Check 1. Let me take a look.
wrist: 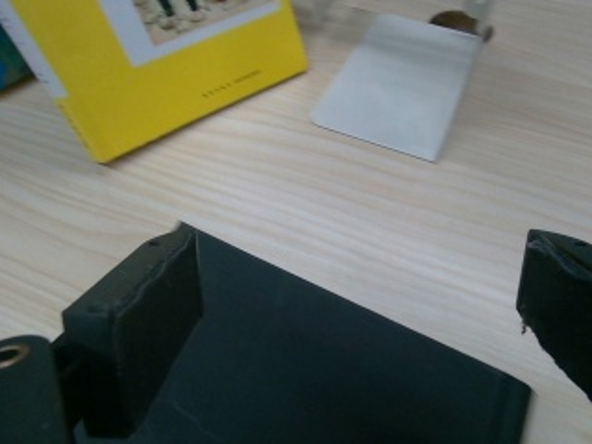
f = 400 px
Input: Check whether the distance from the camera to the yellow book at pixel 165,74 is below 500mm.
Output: yes
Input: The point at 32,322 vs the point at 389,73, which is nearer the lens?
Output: the point at 32,322
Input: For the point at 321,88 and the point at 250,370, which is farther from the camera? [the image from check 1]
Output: the point at 321,88
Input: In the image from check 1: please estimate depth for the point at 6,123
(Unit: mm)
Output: 271mm
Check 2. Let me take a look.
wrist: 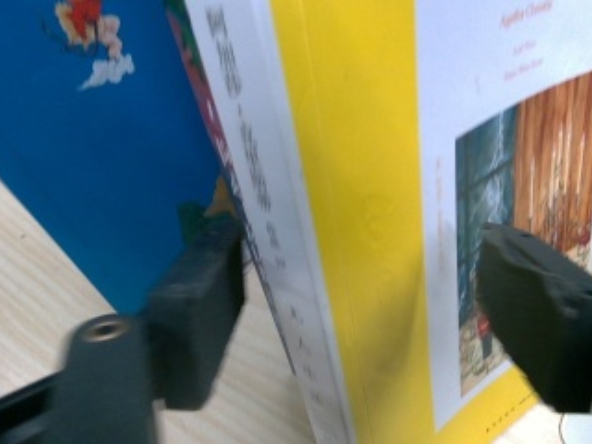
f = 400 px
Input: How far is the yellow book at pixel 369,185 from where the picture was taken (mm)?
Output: 93mm
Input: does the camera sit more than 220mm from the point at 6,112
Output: no
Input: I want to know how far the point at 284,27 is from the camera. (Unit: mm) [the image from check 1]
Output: 267mm
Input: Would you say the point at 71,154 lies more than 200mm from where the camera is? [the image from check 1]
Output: yes
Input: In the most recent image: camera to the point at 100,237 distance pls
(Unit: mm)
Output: 162mm
